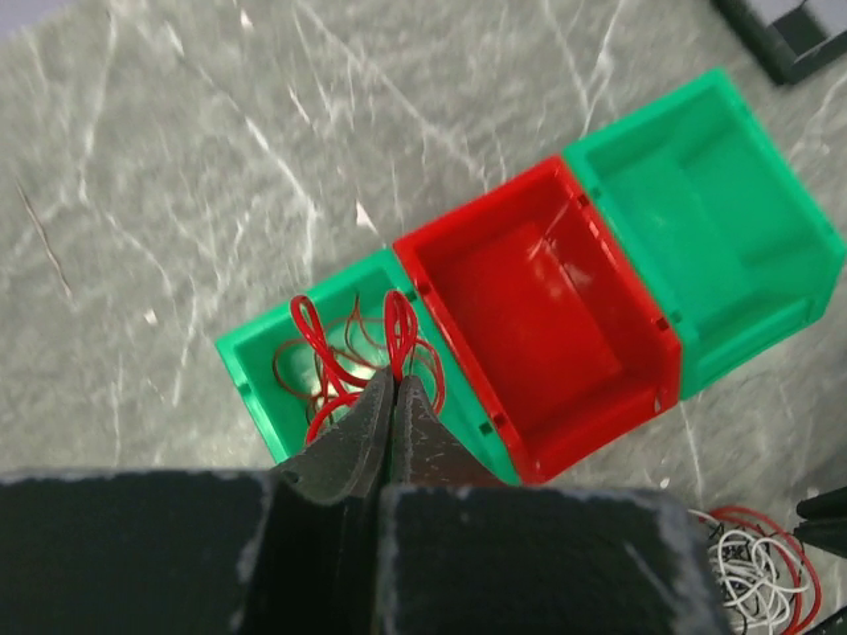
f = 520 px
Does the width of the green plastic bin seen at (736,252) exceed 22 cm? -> No.
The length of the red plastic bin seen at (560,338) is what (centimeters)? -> 17.6 cm.
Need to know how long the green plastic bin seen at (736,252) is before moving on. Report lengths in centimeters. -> 18.0 cm.
